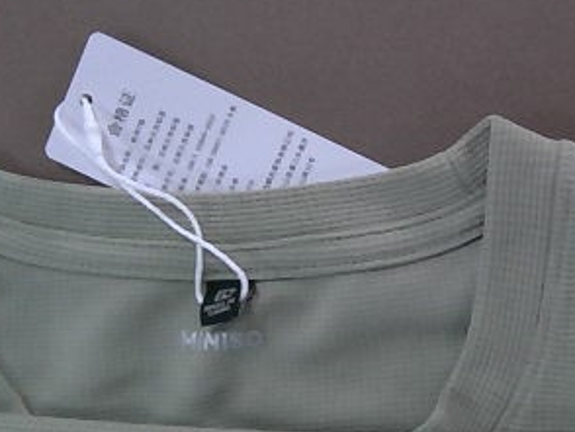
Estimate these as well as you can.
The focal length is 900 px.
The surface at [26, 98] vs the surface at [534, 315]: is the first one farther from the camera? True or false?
True
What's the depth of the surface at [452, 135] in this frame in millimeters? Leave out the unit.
254
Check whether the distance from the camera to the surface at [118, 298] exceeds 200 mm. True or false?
True
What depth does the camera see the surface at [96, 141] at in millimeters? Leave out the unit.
282
